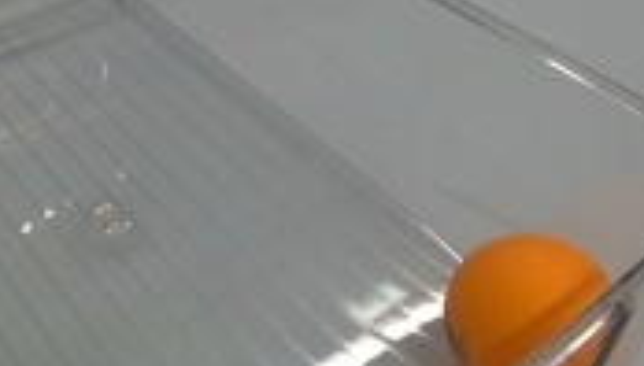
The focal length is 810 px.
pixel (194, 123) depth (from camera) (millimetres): 286
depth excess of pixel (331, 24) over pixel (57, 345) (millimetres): 82
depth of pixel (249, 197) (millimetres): 264
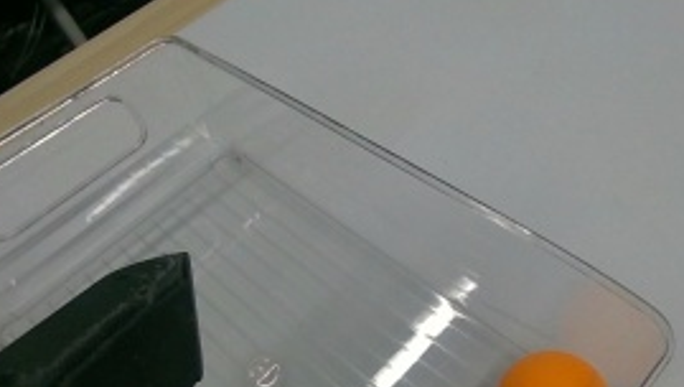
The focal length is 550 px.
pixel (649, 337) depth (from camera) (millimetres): 214
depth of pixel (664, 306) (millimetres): 221
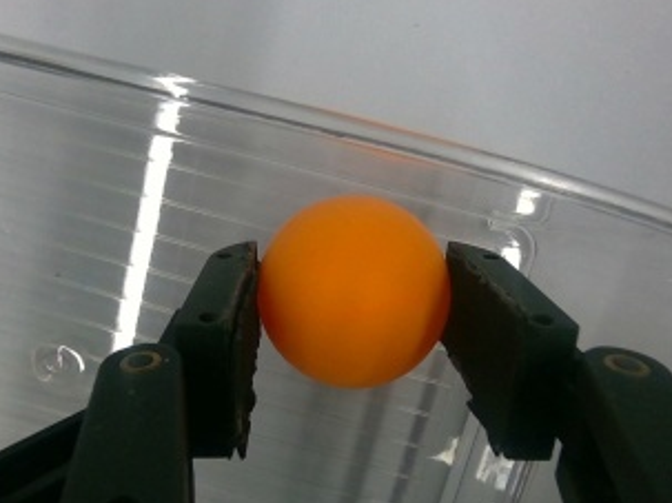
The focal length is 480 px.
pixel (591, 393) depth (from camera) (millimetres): 64
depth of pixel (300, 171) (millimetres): 140
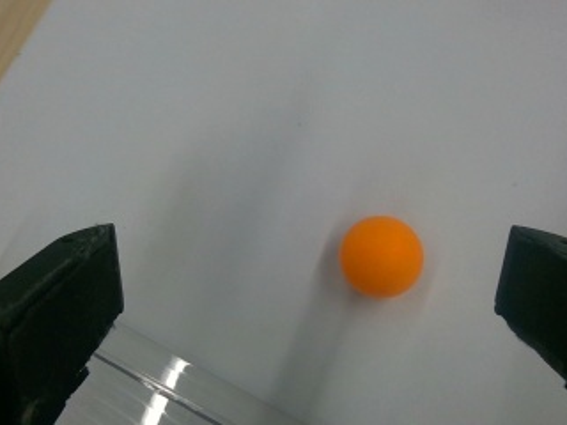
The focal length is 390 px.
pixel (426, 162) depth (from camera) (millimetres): 223
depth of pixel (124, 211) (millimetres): 245
